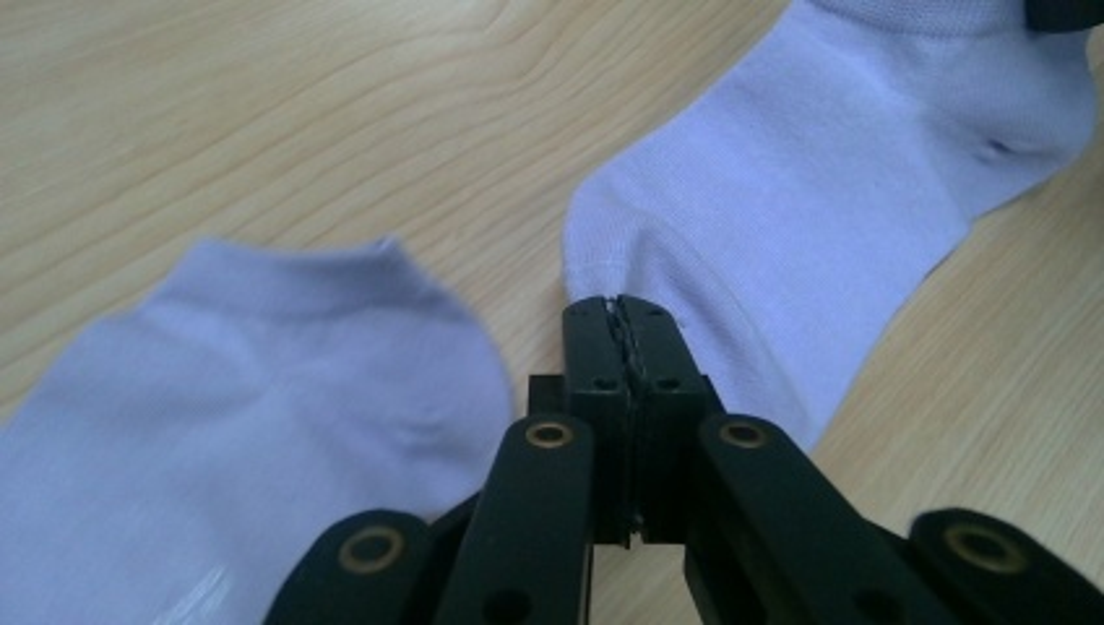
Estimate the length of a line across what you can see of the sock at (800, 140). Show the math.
True span ≈ 8.8 cm
Edge pixels: (726, 73), (936, 264)
Span in pixels = √((936 − 726)² + (264 − 73)²) = 284 px
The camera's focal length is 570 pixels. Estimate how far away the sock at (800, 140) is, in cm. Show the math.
Distance from the camera = focal length × true span / span in pixels = 570 × 8.8 / 284 = 17.7 cm
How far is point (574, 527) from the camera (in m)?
0.057
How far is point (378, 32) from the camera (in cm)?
18.9
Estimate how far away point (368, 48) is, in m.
0.186
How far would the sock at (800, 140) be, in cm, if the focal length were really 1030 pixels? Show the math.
Distance from the camera = focal length × true span / span in pixels = 1030 × 8.8 / 284 = 31.9 cm
